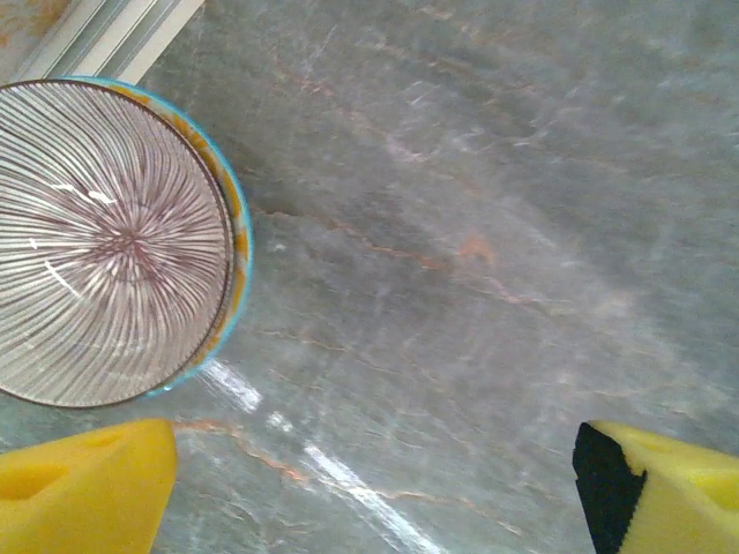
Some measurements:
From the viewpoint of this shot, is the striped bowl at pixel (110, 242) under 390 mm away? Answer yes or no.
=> yes
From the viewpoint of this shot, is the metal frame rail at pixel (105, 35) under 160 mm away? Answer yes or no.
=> no
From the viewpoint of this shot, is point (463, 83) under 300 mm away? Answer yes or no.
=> yes
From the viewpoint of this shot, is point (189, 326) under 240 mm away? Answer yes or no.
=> yes
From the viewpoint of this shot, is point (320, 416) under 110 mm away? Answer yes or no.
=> no
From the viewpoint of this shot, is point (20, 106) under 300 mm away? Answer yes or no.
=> yes
